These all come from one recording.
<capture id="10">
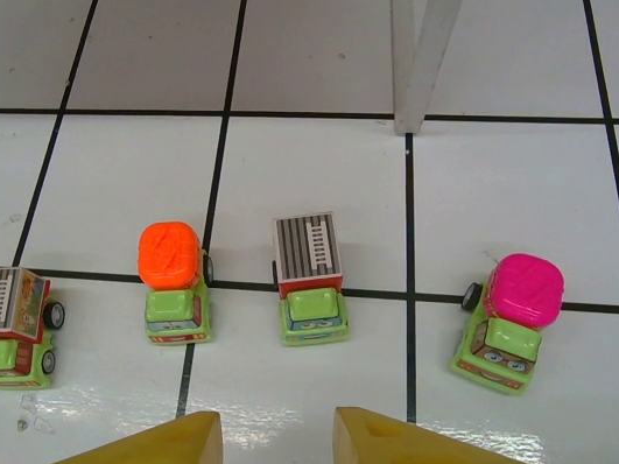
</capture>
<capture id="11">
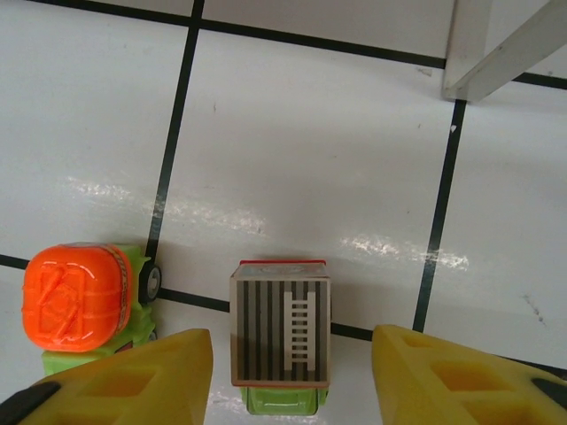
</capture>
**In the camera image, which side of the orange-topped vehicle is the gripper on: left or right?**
right

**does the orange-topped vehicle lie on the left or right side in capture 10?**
left

